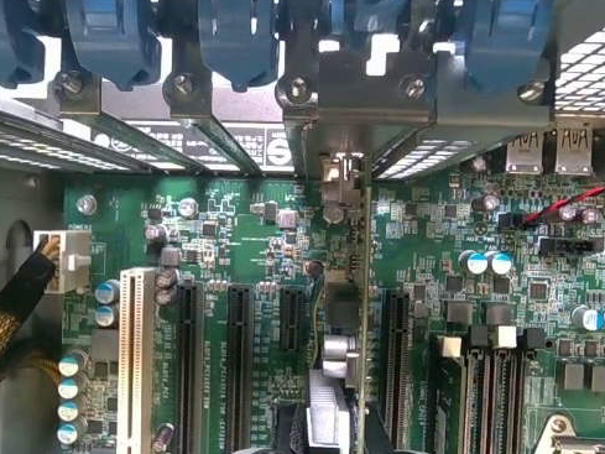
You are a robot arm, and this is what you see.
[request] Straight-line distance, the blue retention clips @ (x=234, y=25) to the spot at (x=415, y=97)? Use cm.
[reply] 3.3 cm
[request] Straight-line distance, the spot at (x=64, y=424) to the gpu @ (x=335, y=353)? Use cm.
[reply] 12.6 cm
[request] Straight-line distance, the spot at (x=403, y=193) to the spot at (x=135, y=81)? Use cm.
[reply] 13.5 cm
